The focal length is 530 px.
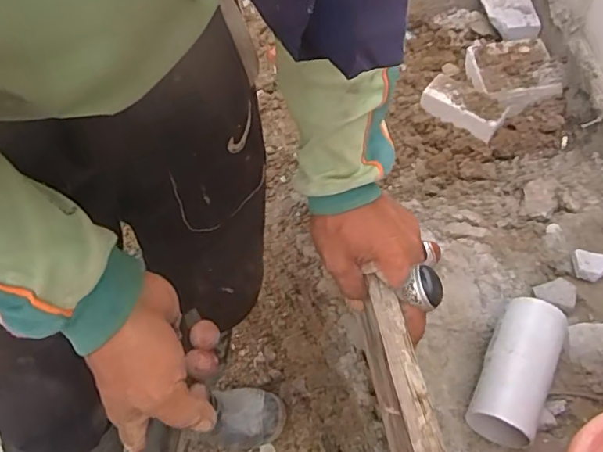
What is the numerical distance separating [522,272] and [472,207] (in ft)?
0.575

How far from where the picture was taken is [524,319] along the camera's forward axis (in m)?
0.747

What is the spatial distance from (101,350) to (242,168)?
0.248 metres

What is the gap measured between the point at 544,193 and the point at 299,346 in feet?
1.809

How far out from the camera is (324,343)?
0.923 metres

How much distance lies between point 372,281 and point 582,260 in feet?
2.018

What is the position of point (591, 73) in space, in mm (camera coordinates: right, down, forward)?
(654, -343, 1170)

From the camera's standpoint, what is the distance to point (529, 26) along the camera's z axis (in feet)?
4.753

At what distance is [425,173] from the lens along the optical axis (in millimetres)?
1212

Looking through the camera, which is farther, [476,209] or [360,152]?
[476,209]

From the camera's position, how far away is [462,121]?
50.56 inches

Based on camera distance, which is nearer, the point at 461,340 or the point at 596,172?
the point at 461,340

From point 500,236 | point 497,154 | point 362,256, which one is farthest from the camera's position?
point 497,154

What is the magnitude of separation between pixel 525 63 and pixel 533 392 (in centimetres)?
93.7

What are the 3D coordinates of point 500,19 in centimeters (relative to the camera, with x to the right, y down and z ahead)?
(57.2, -59.3, 149.5)

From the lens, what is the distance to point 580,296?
871mm

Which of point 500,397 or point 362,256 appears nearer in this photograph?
point 362,256

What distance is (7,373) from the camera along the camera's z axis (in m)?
0.515

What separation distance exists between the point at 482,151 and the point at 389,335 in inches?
38.10

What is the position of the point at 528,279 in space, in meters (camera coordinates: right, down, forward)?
(0.393, 0.093, 0.903)

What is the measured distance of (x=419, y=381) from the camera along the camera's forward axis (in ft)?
1.249

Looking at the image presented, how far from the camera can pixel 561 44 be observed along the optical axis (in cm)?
131.8

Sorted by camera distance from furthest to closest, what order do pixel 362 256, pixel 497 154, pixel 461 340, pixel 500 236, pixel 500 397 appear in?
pixel 497 154, pixel 500 236, pixel 461 340, pixel 500 397, pixel 362 256
